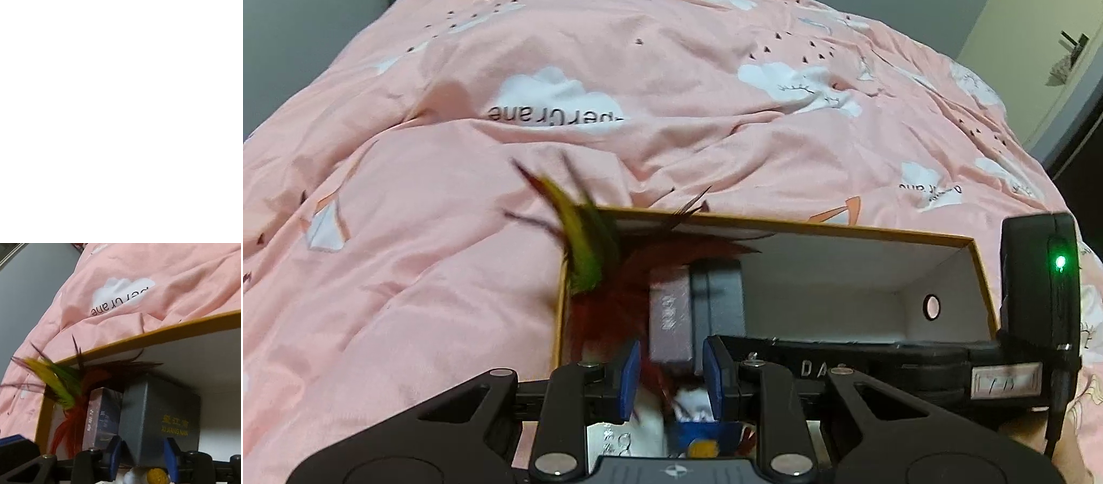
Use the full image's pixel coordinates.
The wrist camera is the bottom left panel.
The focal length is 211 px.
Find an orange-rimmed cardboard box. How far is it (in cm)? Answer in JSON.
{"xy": [203, 322], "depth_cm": 9.8}
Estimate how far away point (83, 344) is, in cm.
35.6
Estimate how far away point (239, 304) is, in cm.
22.7
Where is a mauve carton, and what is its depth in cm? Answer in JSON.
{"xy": [102, 420], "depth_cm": 16.5}
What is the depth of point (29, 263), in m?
1.277
